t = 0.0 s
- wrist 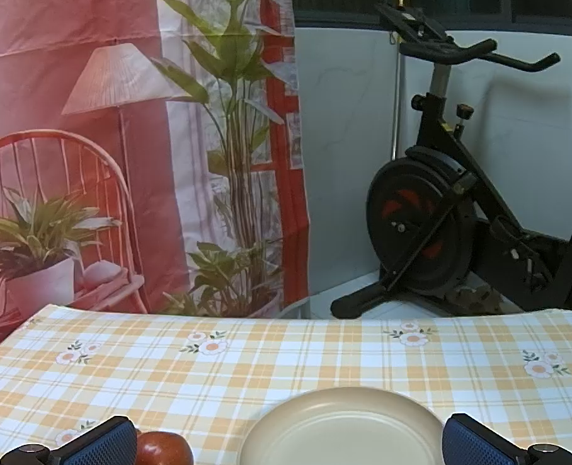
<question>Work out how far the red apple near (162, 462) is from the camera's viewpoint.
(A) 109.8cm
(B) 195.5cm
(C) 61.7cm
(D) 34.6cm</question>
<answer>(D)</answer>
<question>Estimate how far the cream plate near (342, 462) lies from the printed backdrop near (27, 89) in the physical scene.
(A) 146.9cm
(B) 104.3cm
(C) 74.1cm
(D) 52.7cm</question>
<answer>(C)</answer>
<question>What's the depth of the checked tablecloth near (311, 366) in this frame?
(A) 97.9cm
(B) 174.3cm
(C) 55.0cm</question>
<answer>(C)</answer>
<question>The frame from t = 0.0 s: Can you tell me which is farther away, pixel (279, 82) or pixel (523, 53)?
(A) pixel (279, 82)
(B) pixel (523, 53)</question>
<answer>(B)</answer>
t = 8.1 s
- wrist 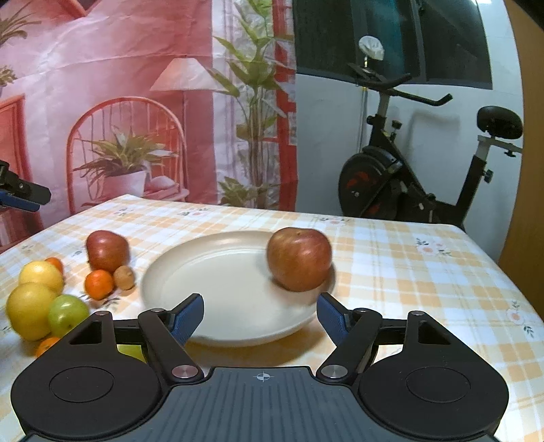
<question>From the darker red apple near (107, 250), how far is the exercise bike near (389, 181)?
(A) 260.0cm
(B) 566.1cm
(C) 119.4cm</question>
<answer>(C)</answer>
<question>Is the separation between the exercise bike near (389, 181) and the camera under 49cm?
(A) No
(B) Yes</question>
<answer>(A)</answer>
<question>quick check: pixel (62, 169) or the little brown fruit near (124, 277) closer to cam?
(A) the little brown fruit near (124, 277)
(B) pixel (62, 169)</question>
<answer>(A)</answer>
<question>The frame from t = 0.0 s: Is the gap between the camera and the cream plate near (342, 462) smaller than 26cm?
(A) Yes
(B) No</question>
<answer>(B)</answer>
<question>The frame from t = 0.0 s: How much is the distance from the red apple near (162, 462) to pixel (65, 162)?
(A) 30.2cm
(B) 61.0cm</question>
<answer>(B)</answer>
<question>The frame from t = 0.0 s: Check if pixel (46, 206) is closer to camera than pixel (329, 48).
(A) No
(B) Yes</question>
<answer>(B)</answer>
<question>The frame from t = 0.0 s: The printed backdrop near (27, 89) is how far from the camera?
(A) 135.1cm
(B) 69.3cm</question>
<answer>(B)</answer>
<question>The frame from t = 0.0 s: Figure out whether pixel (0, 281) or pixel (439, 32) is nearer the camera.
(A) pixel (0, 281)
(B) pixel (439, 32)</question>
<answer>(A)</answer>
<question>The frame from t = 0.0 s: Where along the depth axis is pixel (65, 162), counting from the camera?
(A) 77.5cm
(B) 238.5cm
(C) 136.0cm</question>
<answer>(A)</answer>
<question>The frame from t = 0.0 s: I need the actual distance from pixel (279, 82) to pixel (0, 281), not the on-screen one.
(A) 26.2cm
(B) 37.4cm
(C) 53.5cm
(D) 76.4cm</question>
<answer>(D)</answer>
